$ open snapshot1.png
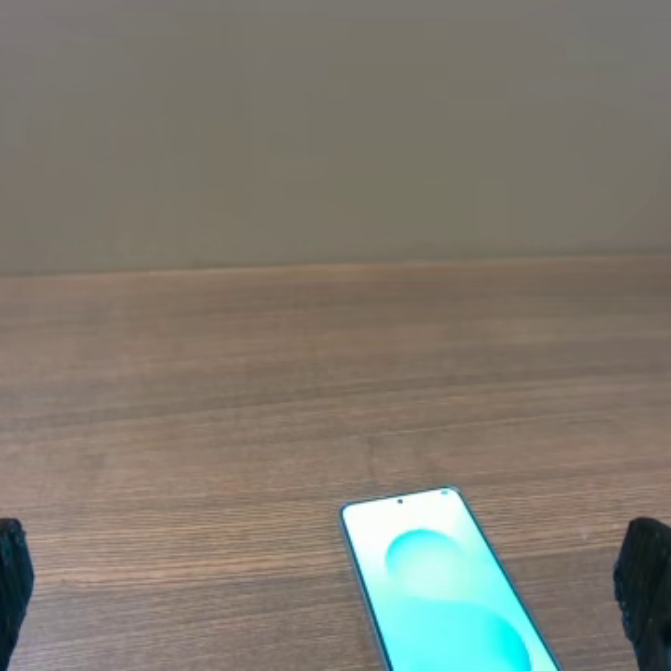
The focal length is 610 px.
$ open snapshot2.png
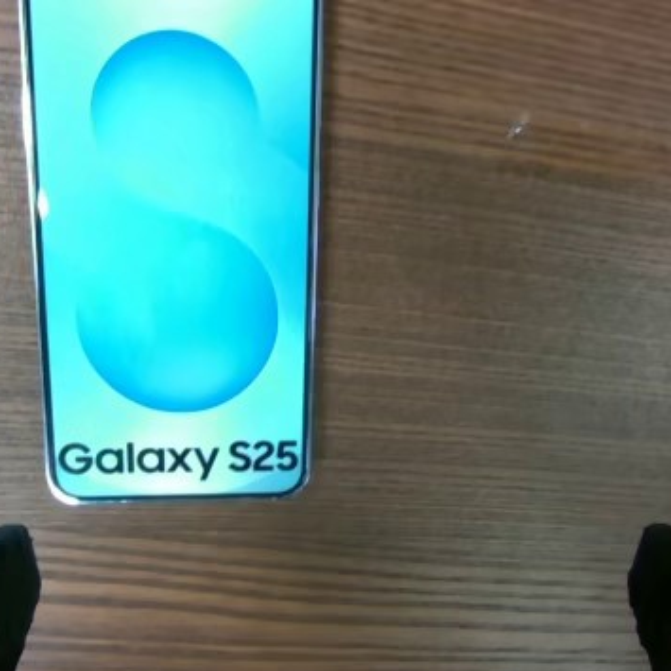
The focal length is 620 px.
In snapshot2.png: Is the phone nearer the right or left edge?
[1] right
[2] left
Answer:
2
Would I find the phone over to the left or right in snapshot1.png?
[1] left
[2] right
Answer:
2
